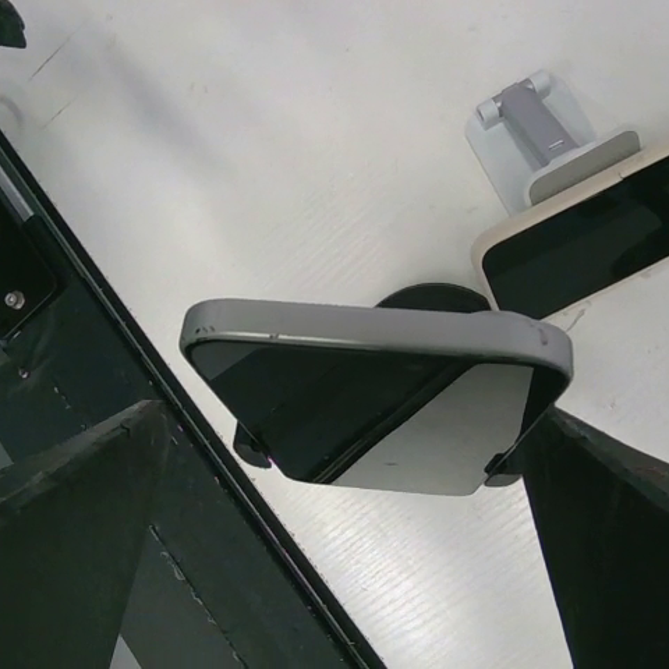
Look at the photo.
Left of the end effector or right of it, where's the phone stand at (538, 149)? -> right
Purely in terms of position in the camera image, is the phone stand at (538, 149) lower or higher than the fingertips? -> higher
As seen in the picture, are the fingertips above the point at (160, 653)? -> yes
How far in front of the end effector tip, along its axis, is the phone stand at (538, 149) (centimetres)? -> 21.4
